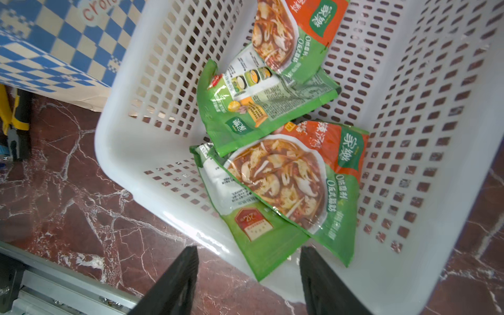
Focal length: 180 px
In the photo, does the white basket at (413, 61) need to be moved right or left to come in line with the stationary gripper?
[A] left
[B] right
[A]
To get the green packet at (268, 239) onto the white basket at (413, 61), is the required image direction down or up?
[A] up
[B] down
[A]
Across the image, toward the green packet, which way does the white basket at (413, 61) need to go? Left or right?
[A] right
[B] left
[B]
